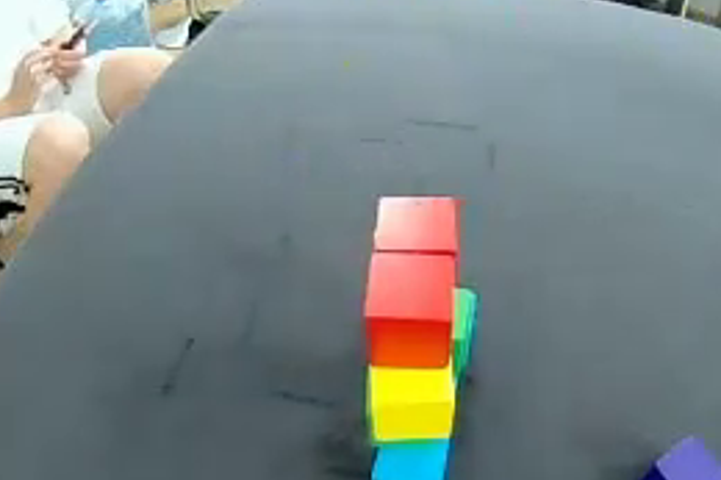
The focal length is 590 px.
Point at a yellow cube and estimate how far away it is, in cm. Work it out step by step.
Pixel: (409, 398)
Edge pixels: (370, 403), (453, 403)
Span in the image = 453 − 370 = 83 px
Physical span ≈ 3.1 cm
Depth = focal length × physical span ÷ span in the image = 590 × 3.1 ÷ 83 = 22.0 cm
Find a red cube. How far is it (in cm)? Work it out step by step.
Pixel: (409, 303)
Edge pixels: (409, 253), (409, 364)
Span in the image = 364 − 253 = 111 px
Physical span ≈ 4.0 cm
Depth = focal length × physical span ÷ span in the image = 590 × 4.0 ÷ 111 = 21.3 cm
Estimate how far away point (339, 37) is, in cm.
56.8
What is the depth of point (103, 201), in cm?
40.4
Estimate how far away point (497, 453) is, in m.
0.296
